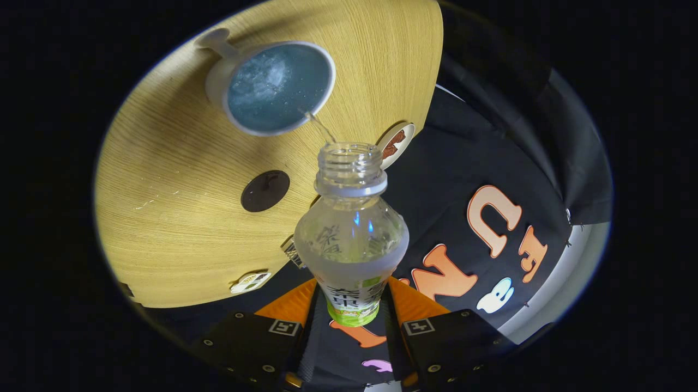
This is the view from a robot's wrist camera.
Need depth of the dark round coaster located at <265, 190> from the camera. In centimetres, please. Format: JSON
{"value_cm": 28.0}

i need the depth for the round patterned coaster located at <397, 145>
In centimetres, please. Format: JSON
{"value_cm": 53.9}

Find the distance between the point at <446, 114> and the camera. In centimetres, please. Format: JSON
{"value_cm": 73.1}

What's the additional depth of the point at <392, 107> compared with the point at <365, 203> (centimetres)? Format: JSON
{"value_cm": 30.9}

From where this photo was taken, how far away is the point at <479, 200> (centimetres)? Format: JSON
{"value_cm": 63.7}

